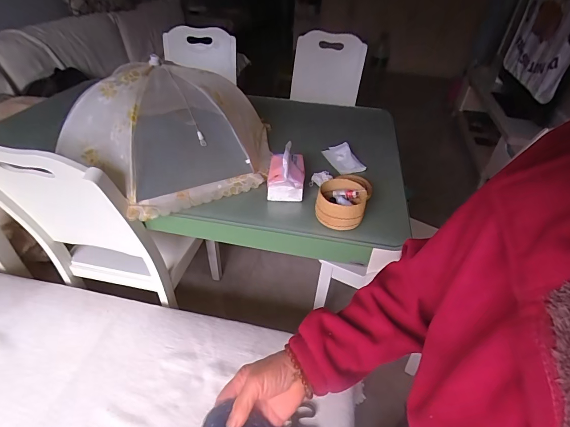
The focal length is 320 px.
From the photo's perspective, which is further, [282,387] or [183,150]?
[183,150]

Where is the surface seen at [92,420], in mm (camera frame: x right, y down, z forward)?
(-441, 476, 740)

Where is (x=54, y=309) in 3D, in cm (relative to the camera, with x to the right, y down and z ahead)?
(-66.9, 28.0, 93.7)

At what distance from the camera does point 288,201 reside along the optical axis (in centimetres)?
81.9

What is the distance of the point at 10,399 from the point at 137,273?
410 millimetres

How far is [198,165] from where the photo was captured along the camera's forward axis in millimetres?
1102

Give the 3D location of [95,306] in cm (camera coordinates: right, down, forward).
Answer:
(-55.2, 27.2, 94.2)

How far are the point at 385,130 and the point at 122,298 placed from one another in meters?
1.110

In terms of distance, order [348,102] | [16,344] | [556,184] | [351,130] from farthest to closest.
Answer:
[348,102]
[351,130]
[16,344]
[556,184]

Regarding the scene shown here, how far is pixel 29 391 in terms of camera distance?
0.783 meters

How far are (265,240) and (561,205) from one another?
63.9cm

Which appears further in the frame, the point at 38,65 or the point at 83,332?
the point at 38,65

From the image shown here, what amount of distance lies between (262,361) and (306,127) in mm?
979

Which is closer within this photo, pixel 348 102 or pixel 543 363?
pixel 543 363

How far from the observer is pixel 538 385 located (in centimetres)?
17.8

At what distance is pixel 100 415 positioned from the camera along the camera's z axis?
748mm

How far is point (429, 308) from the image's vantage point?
1.291 ft

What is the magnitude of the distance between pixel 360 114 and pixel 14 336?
4.438ft

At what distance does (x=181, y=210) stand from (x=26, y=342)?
0.579m

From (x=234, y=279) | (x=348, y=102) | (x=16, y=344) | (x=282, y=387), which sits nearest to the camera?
(x=282, y=387)

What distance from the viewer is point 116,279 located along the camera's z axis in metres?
1.075

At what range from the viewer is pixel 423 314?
40.0cm

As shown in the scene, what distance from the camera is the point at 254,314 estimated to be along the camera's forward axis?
1.482m
